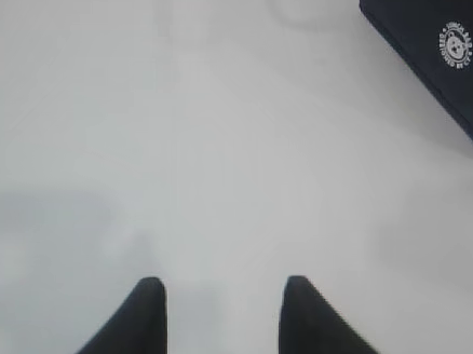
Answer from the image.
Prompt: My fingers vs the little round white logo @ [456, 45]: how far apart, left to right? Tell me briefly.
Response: Roughly 17.8 cm to the right for the little round white logo @ [456, 45].

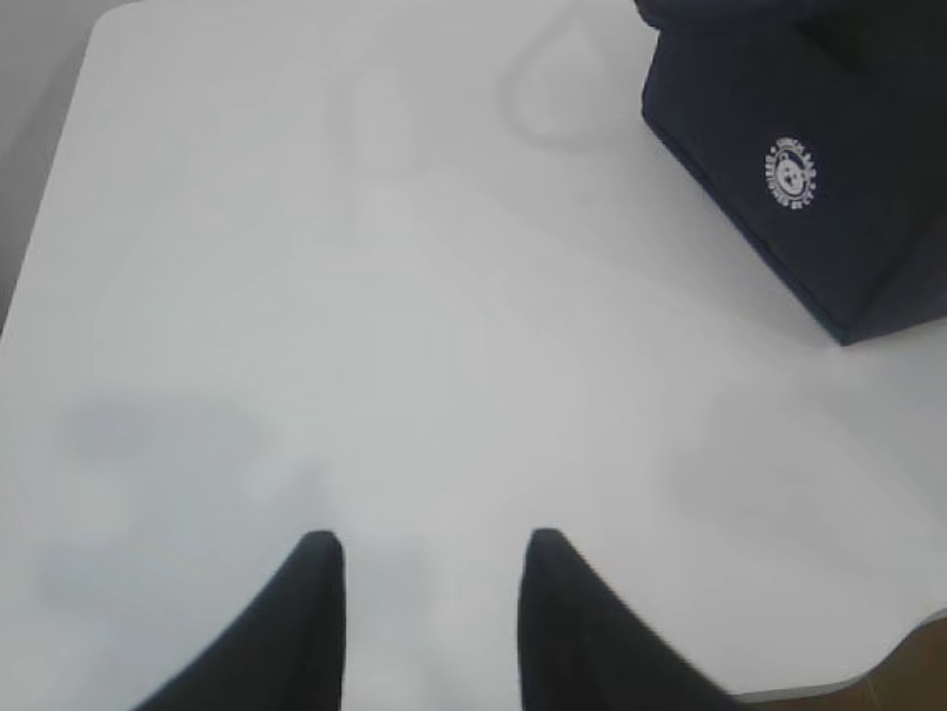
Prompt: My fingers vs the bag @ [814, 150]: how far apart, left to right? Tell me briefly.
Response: Roughly 17.9 cm to the right for the bag @ [814, 150].

